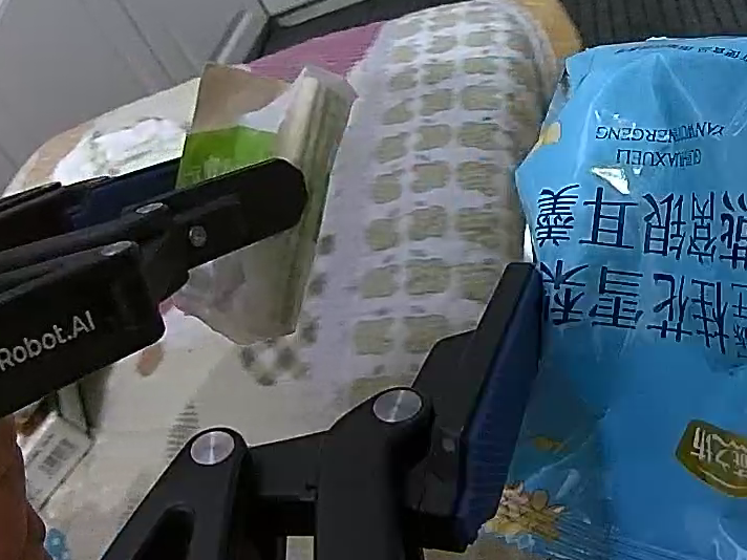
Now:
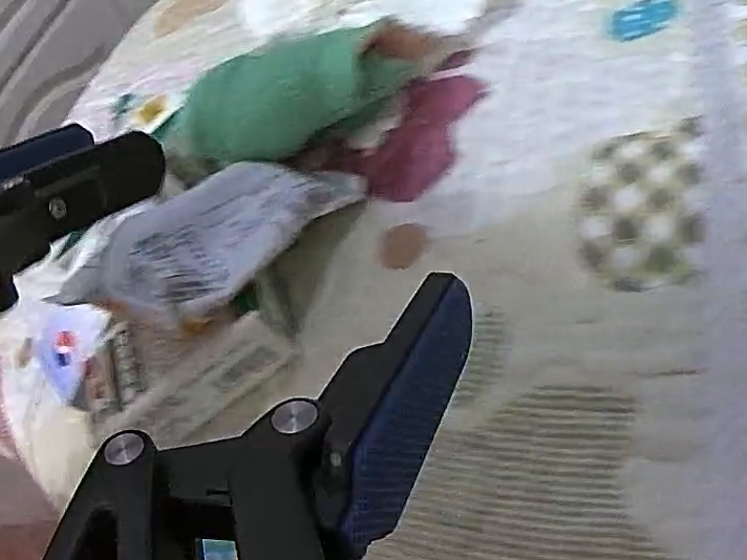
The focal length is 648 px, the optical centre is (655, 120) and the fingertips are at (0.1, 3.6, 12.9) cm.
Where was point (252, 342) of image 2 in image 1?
[56, 436]
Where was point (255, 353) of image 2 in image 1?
[61, 445]
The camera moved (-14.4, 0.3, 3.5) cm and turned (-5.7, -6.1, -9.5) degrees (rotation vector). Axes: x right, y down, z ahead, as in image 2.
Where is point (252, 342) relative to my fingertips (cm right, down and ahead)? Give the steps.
Same point in image 1: (56, 436)
Lens distortion: too large to triangulate
Estimated depth ≈ 19.6 cm
Right of the camera ≈ -14.9 cm
Down from the camera ≈ 8.2 cm
From the fingertips = (right, down, depth) − fingertips = (-14.9, 8.2, 19.6) − (0.1, 3.6, 12.9) = (-15.0, 4.6, 6.7) cm
Would closing now pinch that exact spot? no
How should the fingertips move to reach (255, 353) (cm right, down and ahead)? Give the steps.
Same point in image 1: (61, 445)
Lens distortion: too large to triangulate
Estimated depth ≈ 19.9 cm
Right of the camera ≈ -15.1 cm
Down from the camera ≈ 8.8 cm
From the fingertips = (right, down, depth) − fingertips = (-15.1, 8.8, 19.9) − (0.1, 3.6, 12.9) = (-15.2, 5.2, 7.0) cm
Would closing now pinch that exact spot? no
